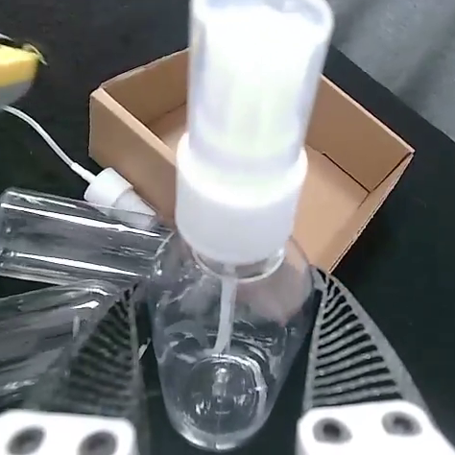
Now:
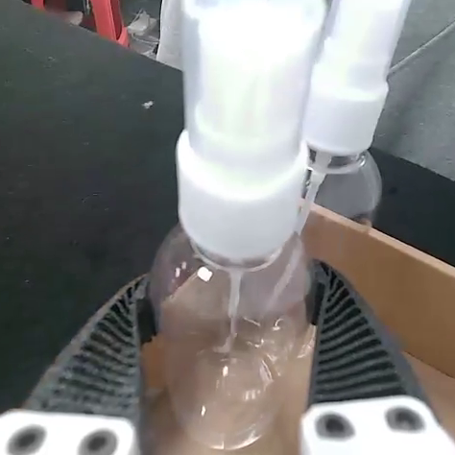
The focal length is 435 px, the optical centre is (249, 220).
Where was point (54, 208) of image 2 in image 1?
[88, 10]
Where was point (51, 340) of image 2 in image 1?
[95, 80]
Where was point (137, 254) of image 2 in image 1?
[145, 51]
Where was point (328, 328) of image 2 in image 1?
on the gripper
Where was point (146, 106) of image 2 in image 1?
out of view
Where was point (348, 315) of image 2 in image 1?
on the gripper
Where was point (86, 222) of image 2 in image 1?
[111, 24]
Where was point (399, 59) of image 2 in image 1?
out of view
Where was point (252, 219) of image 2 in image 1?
moved
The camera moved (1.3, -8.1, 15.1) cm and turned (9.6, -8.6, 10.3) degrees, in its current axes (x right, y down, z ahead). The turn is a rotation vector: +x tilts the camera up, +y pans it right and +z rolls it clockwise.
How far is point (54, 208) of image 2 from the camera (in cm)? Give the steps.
In image 1: (88, 10)
Lens distortion: small
Without the rotation = (88, 10) rotated by (-9.6, 8.6, -10.3) degrees = (141, 124)
Shift in x = 141 - 54 = 87 px
Pixels from centre = 141 - 249 = -108 px
Depth = (focal length × move right - pixels from centre × move ahead) / shift = (435 × 1.3 - (-108) × 15.1) / 87 = (565.5 - (-1630.8)) / 87 = 2196.3 / 87 = 25.2 cm
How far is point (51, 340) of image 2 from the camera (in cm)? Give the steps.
In image 1: (95, 80)
Lens distortion: small
Without the rotation = (95, 80) rotated by (-9.6, 8.6, -10.3) degrees = (155, 182)
Shift in y = 182 - 340 = -158 px
Pixels from centre = 182 - 220 = -38 px
Depth = (focal length × move down - pixels from centre × move ahead) / shift = (435 × (-8.1) - (-38) × 15.1) / (-158) = (-3523.5 - (-573.8)) / (-158) = -2949.7 / (-158) = 18.7 cm
